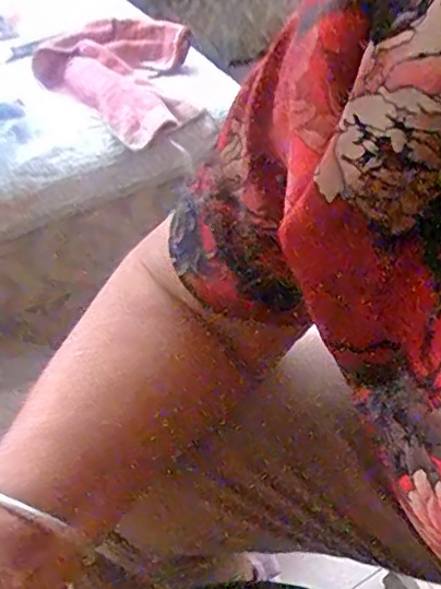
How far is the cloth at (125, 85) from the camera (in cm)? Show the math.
Opposite edges: (31, 58), (186, 58)
Actual size ≈ 18.9 cm
Apparent size = 186 − 31 = 155 px
Focal length ≈ 630 px
Depth = focal length × actual size ÷ apparent size = 630 × 18.9 ÷ 155 = 76.8 cm
